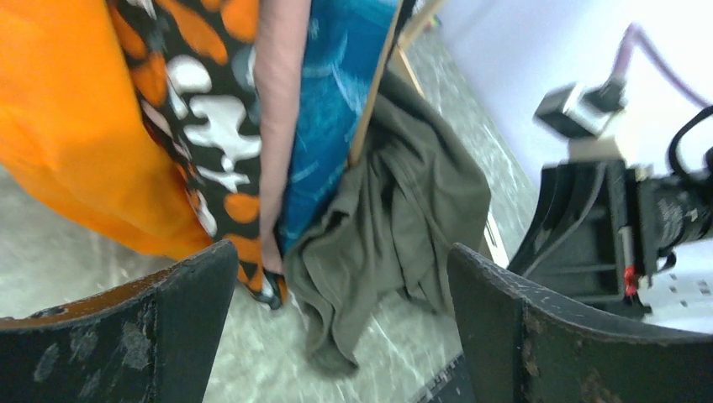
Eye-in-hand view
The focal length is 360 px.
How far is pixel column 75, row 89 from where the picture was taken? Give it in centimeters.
16.7 centimeters or so.
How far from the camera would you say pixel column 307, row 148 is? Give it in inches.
It's roughly 10.3 inches from the lens.
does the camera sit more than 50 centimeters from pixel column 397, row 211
no
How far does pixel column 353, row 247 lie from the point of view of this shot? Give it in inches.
Depth: 15.2 inches.
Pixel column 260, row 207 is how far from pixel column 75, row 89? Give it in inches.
The distance is about 5.5 inches.
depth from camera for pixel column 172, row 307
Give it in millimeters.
Somewhere near 96 millimeters.
